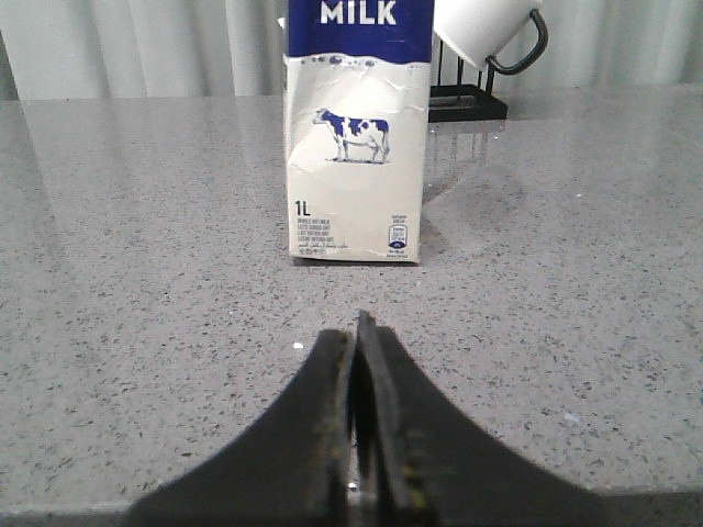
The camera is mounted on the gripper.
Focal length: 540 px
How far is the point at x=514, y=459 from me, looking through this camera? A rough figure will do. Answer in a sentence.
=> By my estimate, the point at x=514, y=459 is 7 cm from the camera.
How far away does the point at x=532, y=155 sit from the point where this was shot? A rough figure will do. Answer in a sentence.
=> The point at x=532, y=155 sits 48 cm from the camera.
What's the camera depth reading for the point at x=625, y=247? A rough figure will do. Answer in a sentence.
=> The camera is separated from the point at x=625, y=247 by 32 cm.
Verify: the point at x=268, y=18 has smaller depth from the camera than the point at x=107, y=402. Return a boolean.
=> false
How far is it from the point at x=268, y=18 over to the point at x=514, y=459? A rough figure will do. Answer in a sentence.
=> The distance of the point at x=268, y=18 from the point at x=514, y=459 is about 73 cm.
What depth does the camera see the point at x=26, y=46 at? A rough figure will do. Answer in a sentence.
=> The point at x=26, y=46 has a depth from the camera of 70 cm.
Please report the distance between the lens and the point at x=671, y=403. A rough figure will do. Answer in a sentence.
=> The point at x=671, y=403 lies at roughly 21 cm from the camera.
